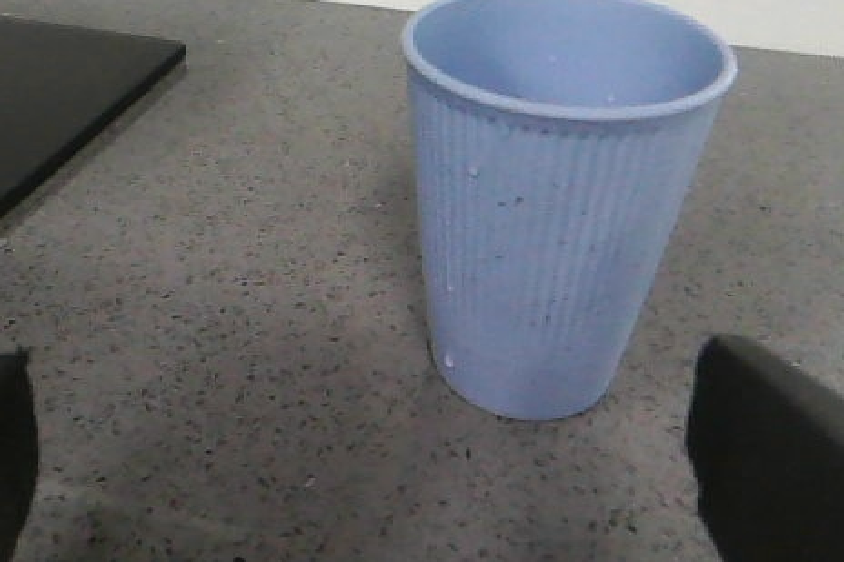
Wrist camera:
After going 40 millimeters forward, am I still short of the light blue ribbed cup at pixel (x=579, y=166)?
yes
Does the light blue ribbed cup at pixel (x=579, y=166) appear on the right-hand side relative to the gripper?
yes
